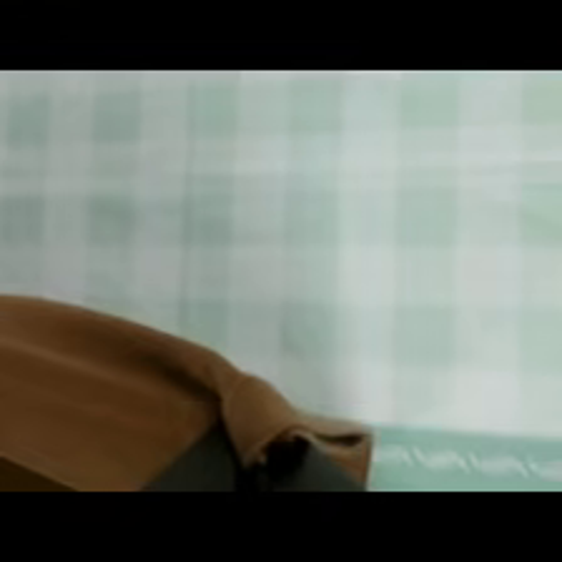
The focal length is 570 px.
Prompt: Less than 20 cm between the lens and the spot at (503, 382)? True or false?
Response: false

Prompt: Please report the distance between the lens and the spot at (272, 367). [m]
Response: 0.426 m

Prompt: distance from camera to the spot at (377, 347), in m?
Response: 0.409 m

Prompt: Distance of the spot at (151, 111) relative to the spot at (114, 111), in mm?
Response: 33 mm

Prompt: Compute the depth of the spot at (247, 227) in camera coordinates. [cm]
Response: 43.6 cm

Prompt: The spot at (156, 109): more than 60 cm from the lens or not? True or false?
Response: false

